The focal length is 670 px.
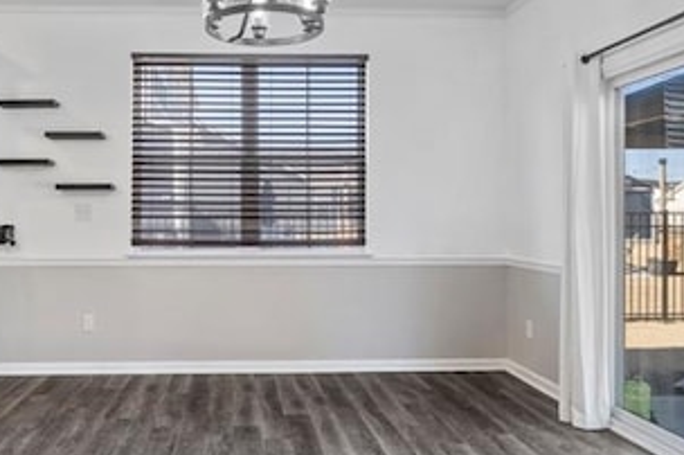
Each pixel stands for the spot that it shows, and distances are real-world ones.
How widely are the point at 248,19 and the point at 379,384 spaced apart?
2955mm

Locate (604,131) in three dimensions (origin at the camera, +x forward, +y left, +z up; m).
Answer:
(4.02, -1.45, 0.55)

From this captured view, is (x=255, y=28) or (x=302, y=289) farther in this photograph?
(x=302, y=289)

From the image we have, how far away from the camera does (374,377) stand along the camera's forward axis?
16.5ft

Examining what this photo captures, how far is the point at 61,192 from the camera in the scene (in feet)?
15.7

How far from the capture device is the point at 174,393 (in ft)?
14.6

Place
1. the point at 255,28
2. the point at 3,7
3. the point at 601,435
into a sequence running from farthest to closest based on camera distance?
1. the point at 3,7
2. the point at 601,435
3. the point at 255,28

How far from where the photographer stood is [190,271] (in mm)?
4966

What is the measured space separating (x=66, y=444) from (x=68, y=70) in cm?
279

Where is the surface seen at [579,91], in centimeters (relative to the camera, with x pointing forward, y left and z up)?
(405, -133, 79)

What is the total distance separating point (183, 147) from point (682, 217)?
323cm

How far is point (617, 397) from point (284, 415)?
6.22ft

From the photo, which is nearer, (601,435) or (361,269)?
(601,435)

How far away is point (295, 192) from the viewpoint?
5.14 m

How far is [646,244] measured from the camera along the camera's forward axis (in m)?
3.84

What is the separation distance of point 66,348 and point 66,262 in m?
0.64

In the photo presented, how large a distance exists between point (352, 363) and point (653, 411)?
207 cm

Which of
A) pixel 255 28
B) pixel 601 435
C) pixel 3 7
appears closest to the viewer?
pixel 255 28

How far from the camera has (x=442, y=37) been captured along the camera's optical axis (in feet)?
17.4

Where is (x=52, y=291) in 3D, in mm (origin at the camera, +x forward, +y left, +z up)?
(4787, 2167, -479)

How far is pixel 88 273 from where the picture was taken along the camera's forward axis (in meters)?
4.84

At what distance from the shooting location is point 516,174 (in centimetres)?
530
